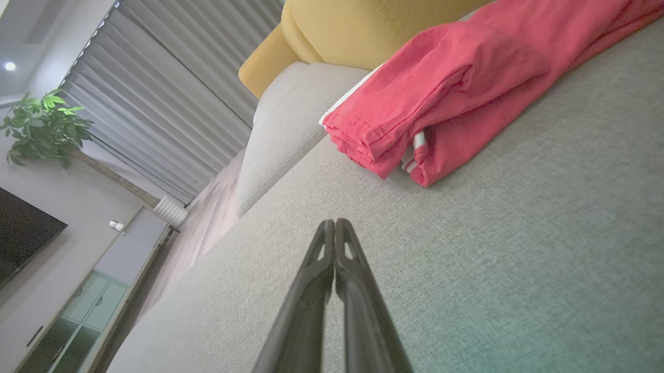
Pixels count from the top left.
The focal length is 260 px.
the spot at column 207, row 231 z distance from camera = 222 cm
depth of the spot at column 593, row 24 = 17 cm
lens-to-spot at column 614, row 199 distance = 12 cm
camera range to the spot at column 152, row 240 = 272 cm
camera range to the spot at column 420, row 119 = 18 cm
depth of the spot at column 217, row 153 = 382 cm
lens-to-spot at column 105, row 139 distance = 337 cm
